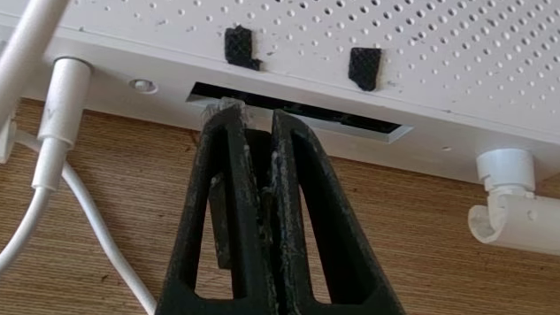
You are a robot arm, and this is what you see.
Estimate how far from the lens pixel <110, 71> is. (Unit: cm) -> 12.6
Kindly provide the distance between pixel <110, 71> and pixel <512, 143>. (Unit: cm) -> 10.2
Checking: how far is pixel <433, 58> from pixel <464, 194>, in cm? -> 5.4
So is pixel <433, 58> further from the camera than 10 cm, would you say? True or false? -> true
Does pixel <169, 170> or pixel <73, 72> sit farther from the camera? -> pixel <169, 170>
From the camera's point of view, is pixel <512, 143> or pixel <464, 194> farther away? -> pixel <464, 194>
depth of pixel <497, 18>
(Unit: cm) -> 15.8
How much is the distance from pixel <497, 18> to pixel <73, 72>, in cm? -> 11.0
